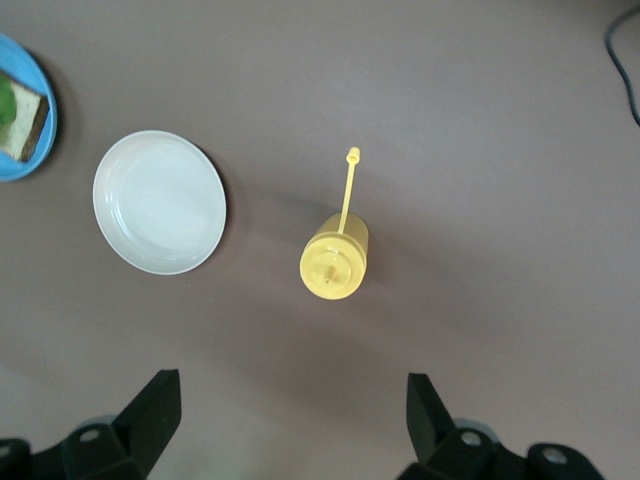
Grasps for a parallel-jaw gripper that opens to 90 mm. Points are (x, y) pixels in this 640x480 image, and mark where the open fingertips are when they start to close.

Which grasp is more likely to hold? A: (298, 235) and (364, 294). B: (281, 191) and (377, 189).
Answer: A

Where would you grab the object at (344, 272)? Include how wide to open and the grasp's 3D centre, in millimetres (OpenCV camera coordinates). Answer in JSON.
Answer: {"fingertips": [[296, 251], [374, 250]], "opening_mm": 77, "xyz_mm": [12, 9, 379]}

